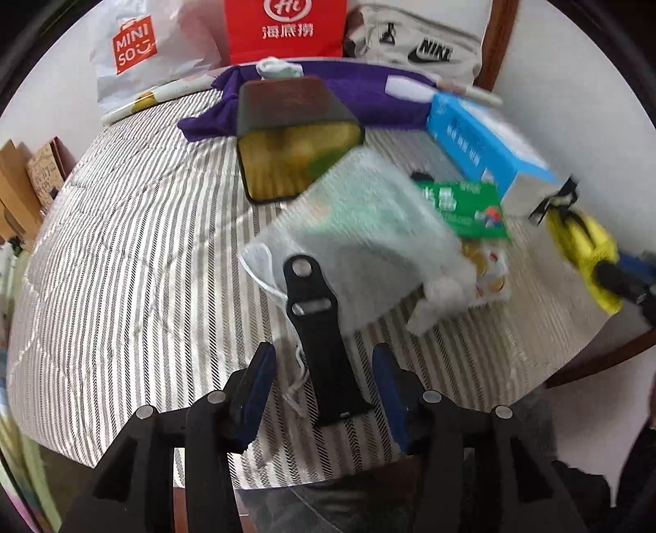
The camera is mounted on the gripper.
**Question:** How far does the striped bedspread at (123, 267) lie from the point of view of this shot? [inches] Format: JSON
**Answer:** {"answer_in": 5.7}

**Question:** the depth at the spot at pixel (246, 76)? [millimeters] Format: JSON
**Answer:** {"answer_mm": 280}

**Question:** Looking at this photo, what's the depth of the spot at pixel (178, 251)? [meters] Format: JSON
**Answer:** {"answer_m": 0.152}

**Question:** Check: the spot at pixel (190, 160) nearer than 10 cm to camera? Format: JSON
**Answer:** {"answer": false}

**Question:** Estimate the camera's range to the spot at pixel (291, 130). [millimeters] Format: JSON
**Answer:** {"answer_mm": 126}

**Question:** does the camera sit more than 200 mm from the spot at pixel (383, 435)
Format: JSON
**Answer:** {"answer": false}

